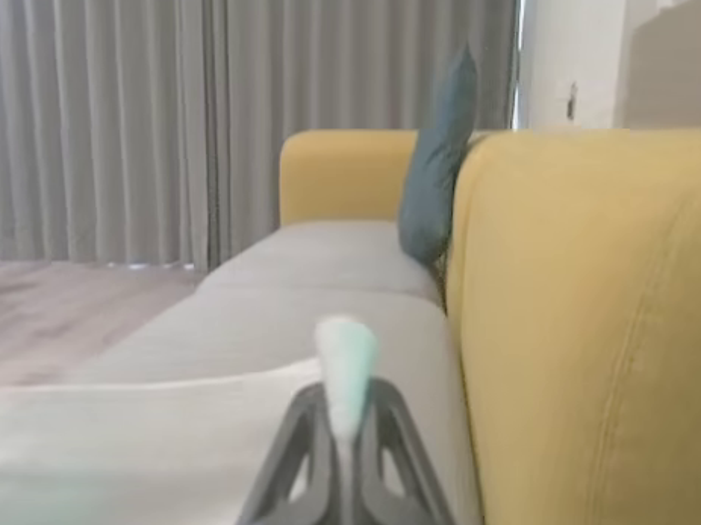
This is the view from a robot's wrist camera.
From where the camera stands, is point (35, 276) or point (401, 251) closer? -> Point (401, 251).
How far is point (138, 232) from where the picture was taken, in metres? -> 3.86 metres.
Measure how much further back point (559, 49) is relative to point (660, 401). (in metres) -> 2.06 metres.
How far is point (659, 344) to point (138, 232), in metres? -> 3.69 metres.
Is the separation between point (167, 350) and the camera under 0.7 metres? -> No.
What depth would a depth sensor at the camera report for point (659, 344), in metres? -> 0.39 metres.
